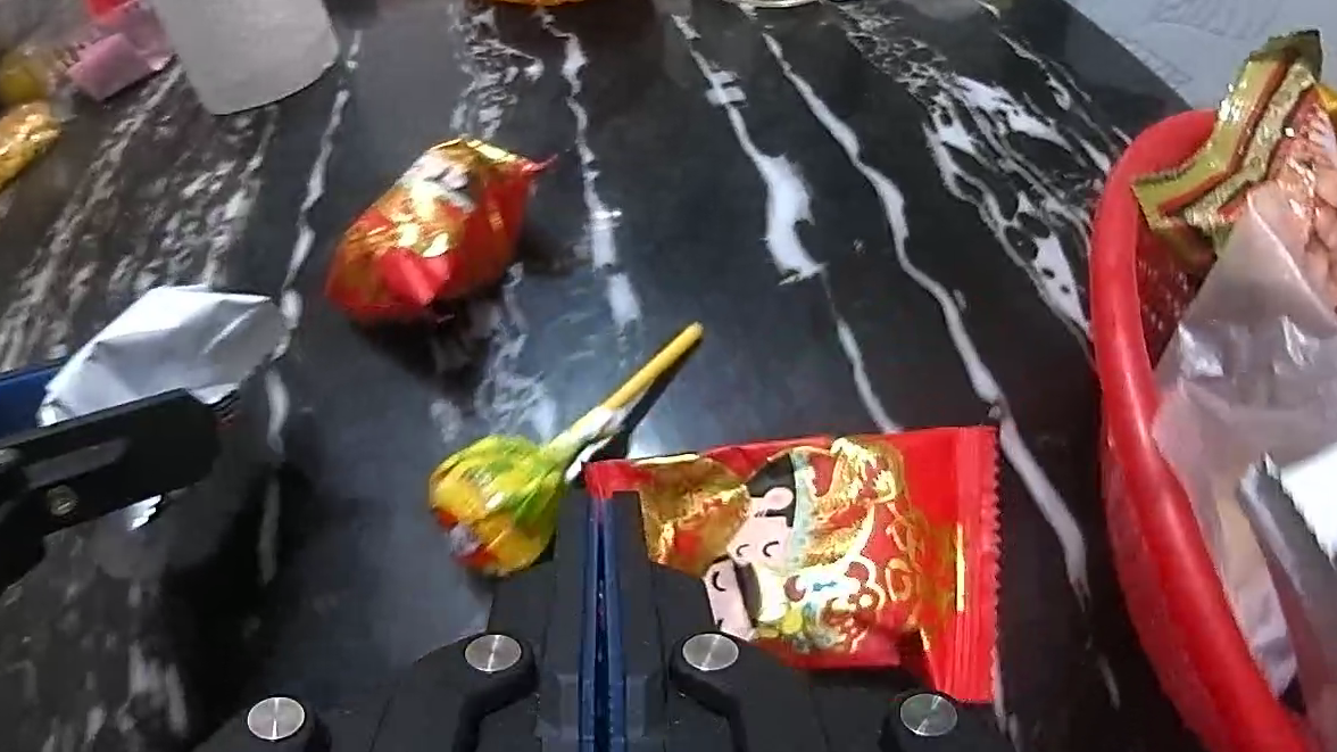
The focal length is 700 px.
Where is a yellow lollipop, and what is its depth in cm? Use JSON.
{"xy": [496, 494], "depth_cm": 12.6}
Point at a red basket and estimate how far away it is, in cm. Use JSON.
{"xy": [1171, 545], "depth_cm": 6.6}
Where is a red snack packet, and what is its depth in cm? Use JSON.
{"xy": [439, 237], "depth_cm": 16.6}
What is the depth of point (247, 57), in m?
0.269
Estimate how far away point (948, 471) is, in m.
0.118
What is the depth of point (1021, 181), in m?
0.190
